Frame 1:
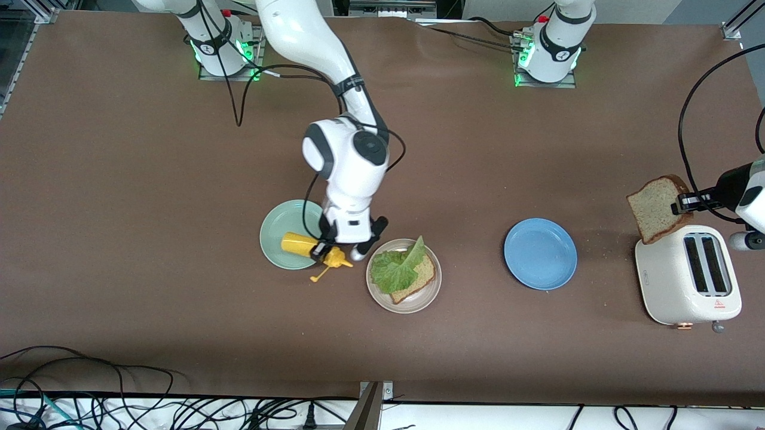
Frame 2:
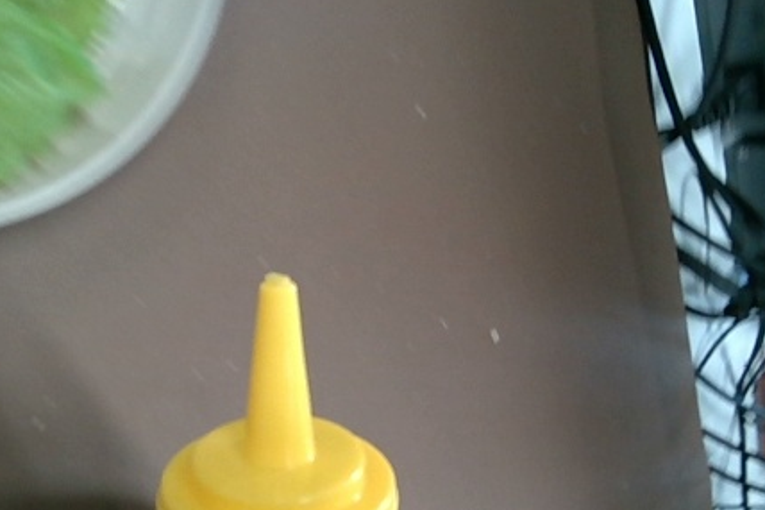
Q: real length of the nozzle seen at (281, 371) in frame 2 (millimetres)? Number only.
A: 28
